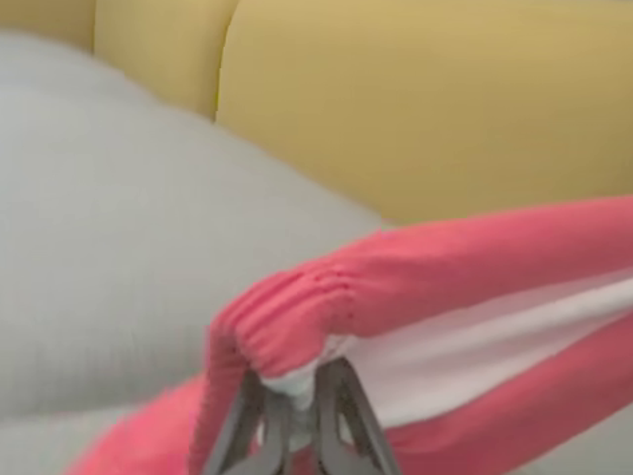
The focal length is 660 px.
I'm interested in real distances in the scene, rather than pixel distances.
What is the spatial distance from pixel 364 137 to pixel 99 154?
42.3 centimetres

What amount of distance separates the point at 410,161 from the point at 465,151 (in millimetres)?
113

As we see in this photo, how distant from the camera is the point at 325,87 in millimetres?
1210

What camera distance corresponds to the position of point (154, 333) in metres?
0.52

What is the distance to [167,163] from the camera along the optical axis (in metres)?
0.92

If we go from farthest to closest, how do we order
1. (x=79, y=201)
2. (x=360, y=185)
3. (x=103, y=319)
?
(x=360, y=185)
(x=79, y=201)
(x=103, y=319)

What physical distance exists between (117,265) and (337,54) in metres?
0.71

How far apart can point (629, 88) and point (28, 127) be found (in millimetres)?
823

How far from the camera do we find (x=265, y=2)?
1.45 m

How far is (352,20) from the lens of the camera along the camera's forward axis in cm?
115.8

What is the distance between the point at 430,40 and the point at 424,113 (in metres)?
0.10

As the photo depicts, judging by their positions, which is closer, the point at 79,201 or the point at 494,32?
the point at 79,201

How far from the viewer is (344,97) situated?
1.16 metres

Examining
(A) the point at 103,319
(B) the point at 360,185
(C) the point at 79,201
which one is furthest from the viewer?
(B) the point at 360,185

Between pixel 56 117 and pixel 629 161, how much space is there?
2.771 feet

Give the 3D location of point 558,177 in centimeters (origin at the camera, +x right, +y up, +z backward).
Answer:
(27.9, 6.8, -77.7)

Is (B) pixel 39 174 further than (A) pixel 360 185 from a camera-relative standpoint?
No

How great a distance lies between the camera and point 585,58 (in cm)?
76.9

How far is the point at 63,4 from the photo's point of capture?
250.6 cm

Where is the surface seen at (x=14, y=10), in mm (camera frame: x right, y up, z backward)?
(-1102, 826, -2451)

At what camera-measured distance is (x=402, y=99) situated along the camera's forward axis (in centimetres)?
102.2

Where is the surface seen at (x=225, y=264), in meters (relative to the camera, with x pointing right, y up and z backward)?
(-0.087, -0.026, -0.628)
